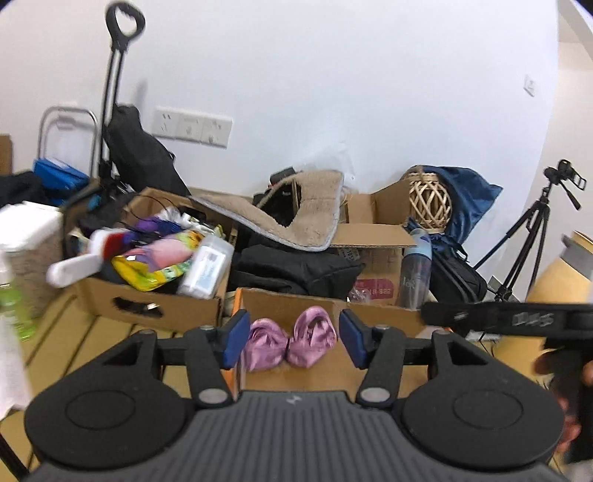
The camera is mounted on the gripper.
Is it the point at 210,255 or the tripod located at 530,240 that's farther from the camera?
the tripod located at 530,240

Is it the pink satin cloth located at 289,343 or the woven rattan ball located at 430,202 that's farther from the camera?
the woven rattan ball

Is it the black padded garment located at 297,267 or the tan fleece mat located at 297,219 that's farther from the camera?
the tan fleece mat

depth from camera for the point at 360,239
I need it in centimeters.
50.1 centimeters

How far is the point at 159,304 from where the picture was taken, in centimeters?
30.2 centimeters

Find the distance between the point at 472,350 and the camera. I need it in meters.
0.076 meters

